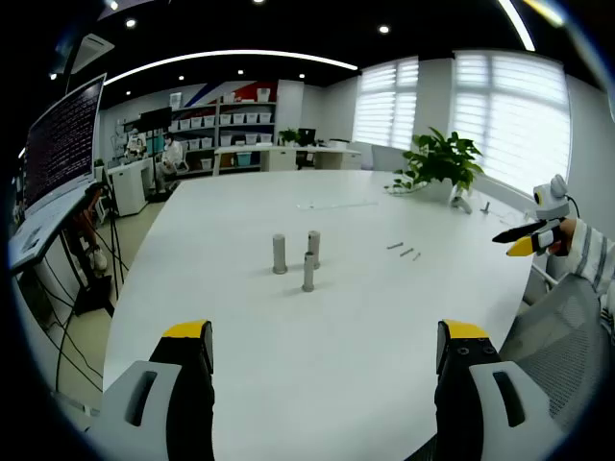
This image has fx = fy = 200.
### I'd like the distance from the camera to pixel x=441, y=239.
Roughly 23.5 inches.

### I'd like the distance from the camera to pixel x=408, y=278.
Roughly 15.1 inches.

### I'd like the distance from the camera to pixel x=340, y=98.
Roughly 150.9 inches.

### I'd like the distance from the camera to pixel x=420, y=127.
Roughly 92.5 inches.

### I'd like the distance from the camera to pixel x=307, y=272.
Roughly 12.3 inches.

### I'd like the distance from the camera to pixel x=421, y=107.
Roughly 88.3 inches.

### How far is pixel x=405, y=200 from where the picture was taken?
About 41.3 inches.

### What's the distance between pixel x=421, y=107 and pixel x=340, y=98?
Looks like 88.7 inches.

